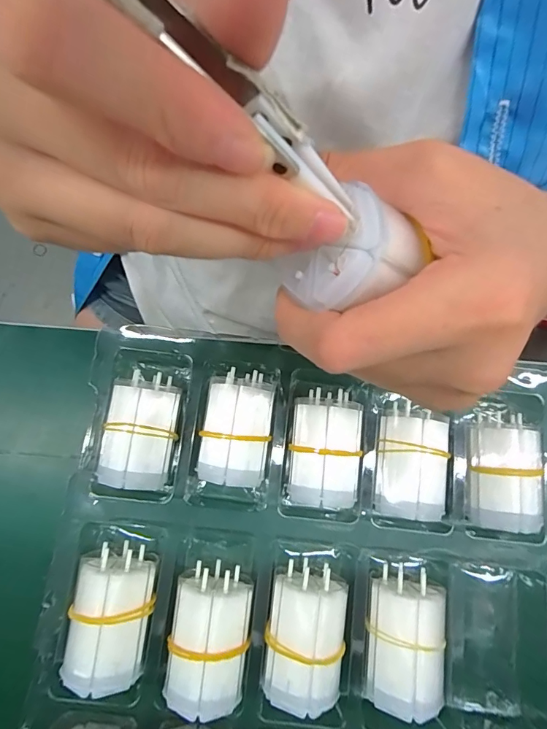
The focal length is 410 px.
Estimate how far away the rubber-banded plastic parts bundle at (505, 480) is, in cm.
23.0
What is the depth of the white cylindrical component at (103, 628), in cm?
21.7
